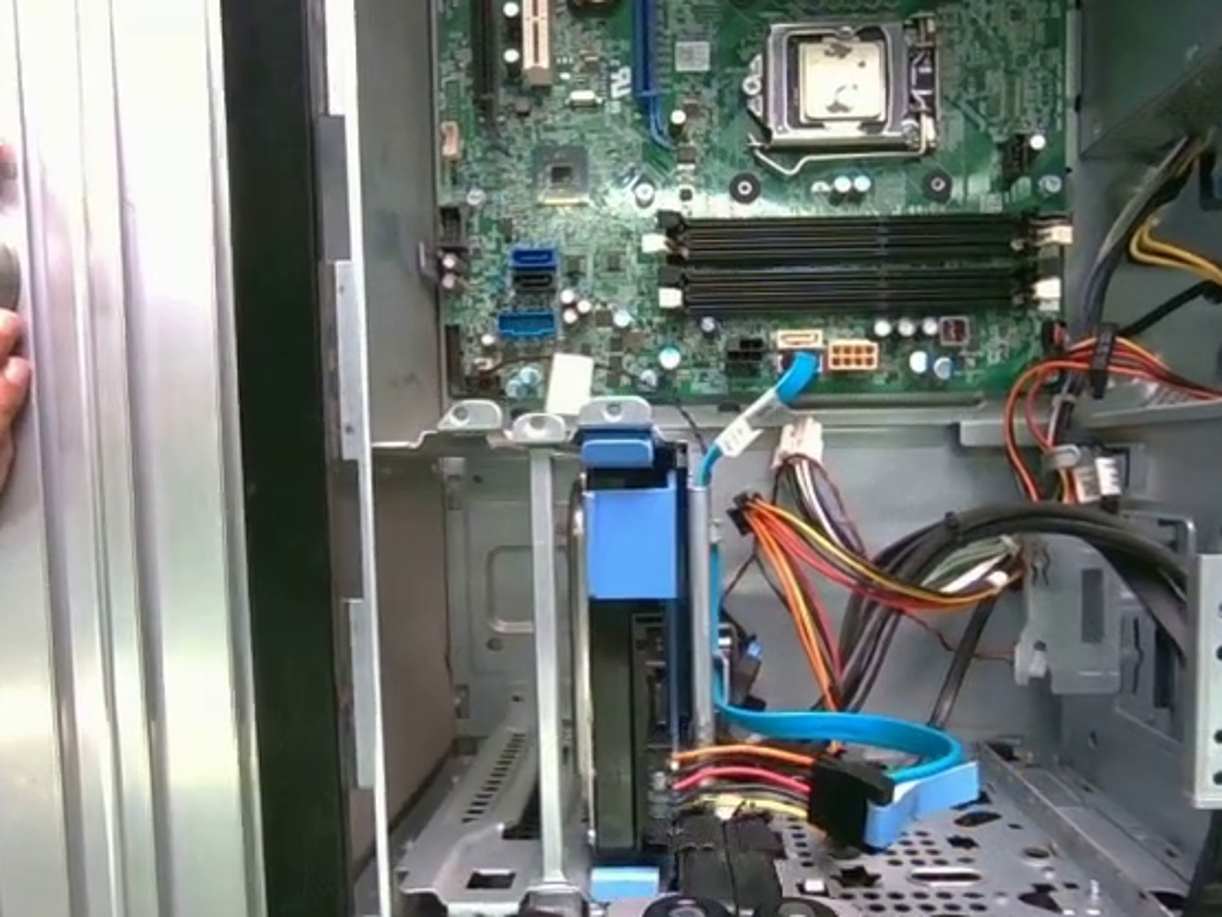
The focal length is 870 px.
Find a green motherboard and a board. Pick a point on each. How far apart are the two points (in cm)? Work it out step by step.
Green motherboard: pixel (691, 168), depth ≈ 34.0 cm
Board: pixel (506, 192), depth ≈ 34.3 cm
Offset in the image plane ≈ 7.3 cm
Depth offset = 34.3 - 34.0 = 0.3 cm
Straight-line distance = sqrt(offset in the image plane^2 + depth offset^2) = sqrt(7.3^2 + 0.3^2) = 7.3 cm
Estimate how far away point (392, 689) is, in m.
0.278
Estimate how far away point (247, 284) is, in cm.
19.1
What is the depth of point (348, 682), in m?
0.201
